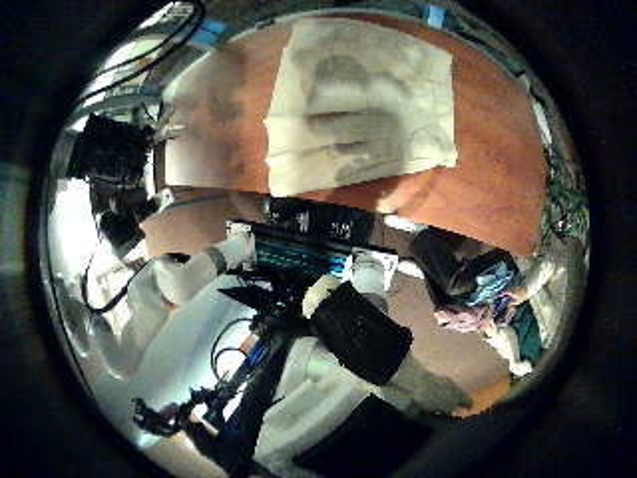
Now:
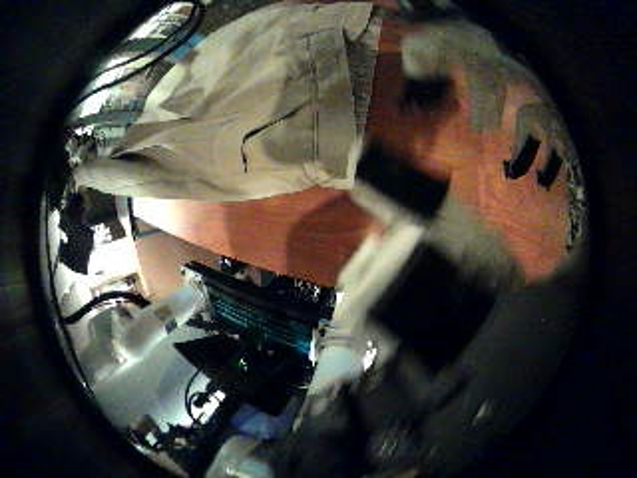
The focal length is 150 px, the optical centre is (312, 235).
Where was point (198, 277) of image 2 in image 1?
[246, 228]
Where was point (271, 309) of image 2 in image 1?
[315, 245]
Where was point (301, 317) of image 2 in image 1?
[342, 248]
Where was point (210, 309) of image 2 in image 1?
[252, 258]
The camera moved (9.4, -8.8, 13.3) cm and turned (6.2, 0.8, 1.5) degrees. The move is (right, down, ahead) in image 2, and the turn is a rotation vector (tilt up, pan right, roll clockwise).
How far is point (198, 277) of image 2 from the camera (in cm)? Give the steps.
In image 1: (246, 228)
Lens distortion: too large to triangulate
Estimated depth ≈ 35.9 cm
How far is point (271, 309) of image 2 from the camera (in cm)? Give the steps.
In image 1: (315, 245)
Lens distortion: too large to triangulate
Estimated depth ≈ 30.4 cm
